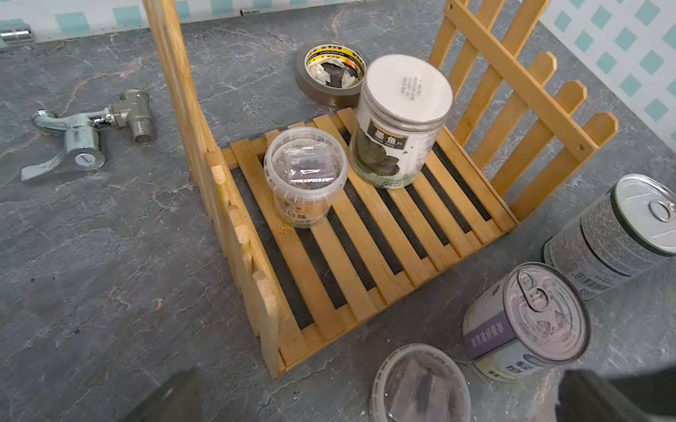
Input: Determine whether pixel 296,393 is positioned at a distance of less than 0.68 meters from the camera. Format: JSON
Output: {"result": true}
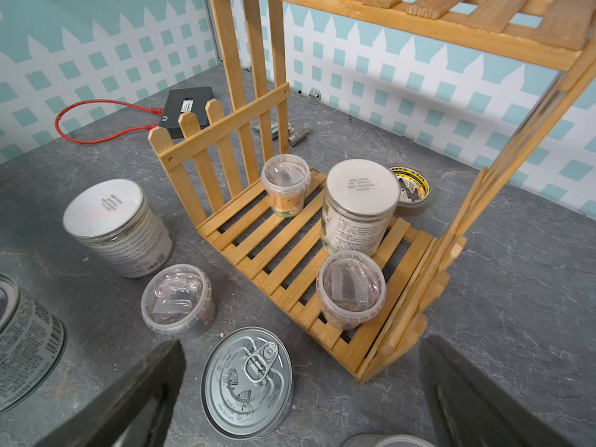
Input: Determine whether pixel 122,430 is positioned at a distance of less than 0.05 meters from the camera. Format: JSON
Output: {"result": false}
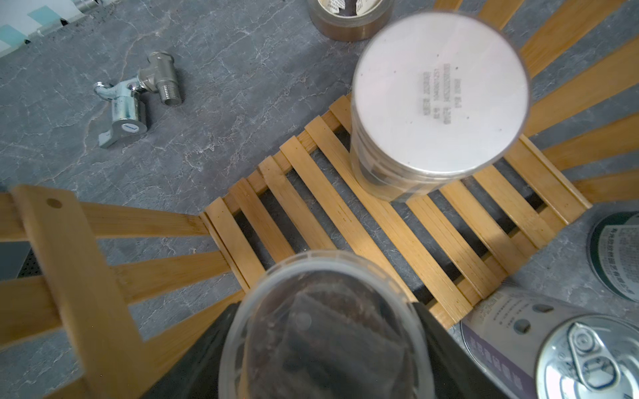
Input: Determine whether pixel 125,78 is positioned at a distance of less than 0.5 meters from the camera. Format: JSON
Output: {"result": true}
